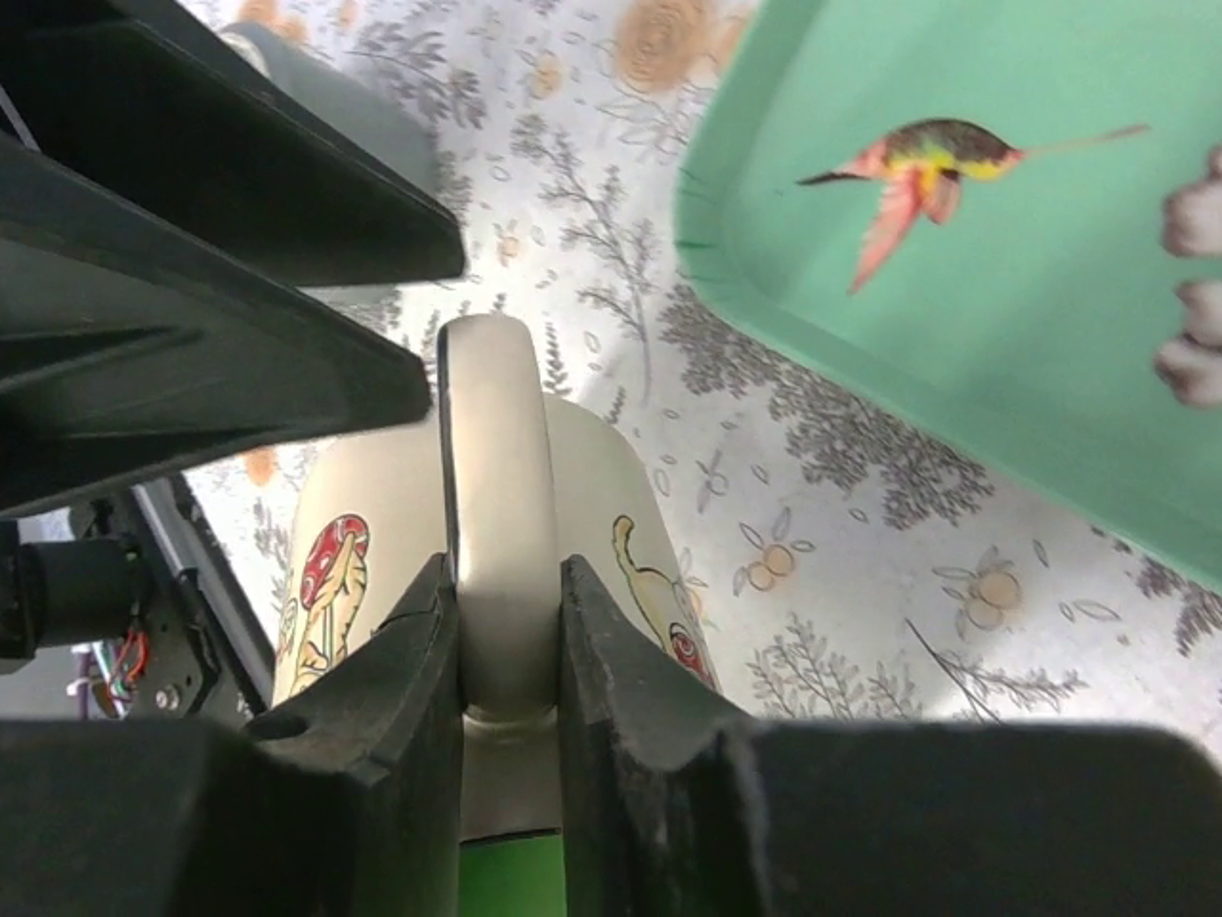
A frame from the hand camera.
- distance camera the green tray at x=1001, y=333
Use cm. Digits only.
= 21.6
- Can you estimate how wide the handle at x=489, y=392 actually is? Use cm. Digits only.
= 1.5
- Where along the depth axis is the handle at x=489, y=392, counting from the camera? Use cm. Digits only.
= 12.4
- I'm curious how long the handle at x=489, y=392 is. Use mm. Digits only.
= 63
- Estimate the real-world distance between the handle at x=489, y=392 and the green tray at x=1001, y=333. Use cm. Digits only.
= 16.3
